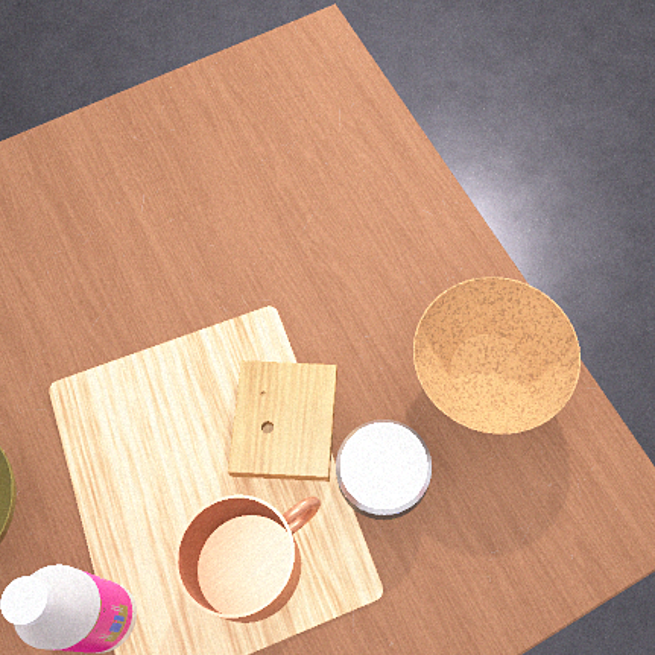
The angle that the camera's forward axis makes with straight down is 23°.
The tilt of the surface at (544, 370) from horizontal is 49°.
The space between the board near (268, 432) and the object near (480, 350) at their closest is 78 millimetres.
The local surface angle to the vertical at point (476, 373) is 90°.
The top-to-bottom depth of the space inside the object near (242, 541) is 78 millimetres.
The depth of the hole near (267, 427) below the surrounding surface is 10 millimetres.
